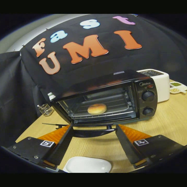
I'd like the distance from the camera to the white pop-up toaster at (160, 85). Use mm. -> The depth is 269 millimetres.
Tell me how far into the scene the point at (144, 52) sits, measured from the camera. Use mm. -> Depth: 590 millimetres.
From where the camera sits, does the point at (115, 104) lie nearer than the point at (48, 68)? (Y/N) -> Y.
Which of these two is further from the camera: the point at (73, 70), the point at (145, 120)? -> The point at (73, 70) sits farther back.
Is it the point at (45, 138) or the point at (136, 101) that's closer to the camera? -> The point at (45, 138) is closer.
